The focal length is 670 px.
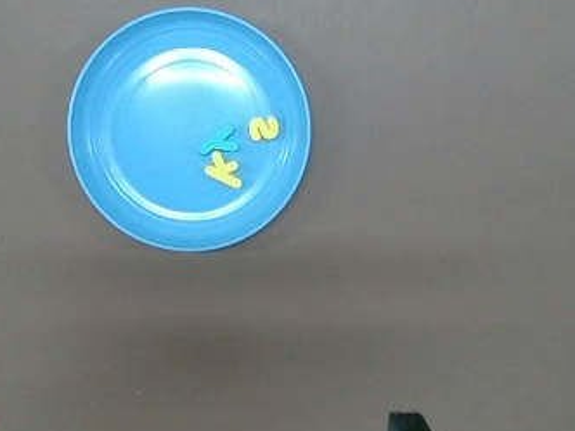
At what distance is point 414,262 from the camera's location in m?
0.587

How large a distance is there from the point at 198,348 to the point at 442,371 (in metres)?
0.213

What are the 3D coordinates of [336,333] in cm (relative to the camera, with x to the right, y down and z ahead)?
(4.1, 10.1, 59.4)

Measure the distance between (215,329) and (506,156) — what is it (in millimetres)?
288

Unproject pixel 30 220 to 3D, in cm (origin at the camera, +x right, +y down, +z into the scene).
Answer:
(-22.2, 0.5, 56.4)

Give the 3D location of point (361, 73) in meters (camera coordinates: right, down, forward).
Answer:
(0.060, -0.119, 0.560)

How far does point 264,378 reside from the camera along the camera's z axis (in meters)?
0.597

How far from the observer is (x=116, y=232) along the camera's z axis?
1.869 ft

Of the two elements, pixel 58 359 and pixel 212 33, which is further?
pixel 58 359

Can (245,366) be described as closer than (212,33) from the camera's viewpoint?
No

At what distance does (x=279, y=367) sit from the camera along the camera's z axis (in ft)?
1.955

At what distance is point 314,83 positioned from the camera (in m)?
0.559

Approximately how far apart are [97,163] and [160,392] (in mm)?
209

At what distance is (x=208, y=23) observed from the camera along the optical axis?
20.93 inches

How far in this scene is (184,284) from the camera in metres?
0.580

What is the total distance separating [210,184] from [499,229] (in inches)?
9.77

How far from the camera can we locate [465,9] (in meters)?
0.556

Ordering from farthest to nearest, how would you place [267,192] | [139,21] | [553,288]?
[553,288]
[267,192]
[139,21]

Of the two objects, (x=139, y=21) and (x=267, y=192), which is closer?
(x=139, y=21)

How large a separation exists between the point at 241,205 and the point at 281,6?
16.8 centimetres

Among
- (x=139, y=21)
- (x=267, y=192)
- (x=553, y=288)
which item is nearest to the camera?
(x=139, y=21)

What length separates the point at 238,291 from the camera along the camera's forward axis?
22.97 inches

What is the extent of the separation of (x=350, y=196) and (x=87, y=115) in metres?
0.230
